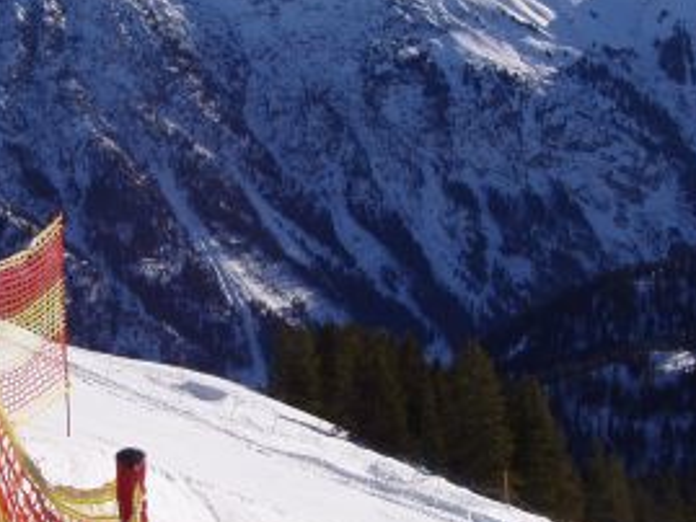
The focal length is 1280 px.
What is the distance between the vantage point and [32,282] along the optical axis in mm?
17981

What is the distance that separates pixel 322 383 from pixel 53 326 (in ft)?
107

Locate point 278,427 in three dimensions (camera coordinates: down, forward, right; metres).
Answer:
(3.55, 27.13, -1.49)

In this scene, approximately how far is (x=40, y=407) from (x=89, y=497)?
12.8 m

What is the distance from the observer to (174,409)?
23754 millimetres

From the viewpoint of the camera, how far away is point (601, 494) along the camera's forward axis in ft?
196

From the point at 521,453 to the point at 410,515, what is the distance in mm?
36581

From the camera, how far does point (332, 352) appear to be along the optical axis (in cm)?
5285

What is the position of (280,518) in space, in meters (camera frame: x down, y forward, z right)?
(2.54, 12.58, -0.66)

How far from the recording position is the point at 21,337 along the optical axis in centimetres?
2082

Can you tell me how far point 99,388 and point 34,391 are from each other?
5.22 metres

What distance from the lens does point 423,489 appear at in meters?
23.1

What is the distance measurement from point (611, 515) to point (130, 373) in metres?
35.2

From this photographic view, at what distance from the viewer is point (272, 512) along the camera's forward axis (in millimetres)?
12684

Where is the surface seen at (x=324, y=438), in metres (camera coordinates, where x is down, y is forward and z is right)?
(3.88, 28.05, -0.52)

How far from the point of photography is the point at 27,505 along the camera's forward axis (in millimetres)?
5201

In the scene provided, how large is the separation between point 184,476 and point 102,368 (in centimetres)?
1455

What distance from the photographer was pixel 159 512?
9990 mm
